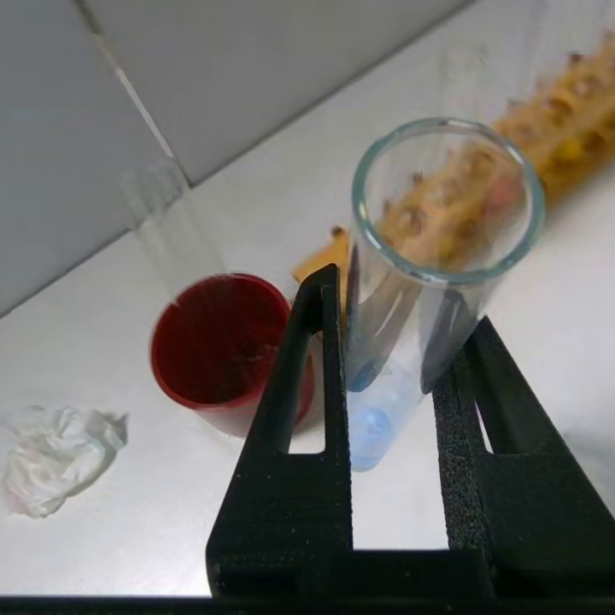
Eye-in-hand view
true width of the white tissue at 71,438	7.7 centimetres
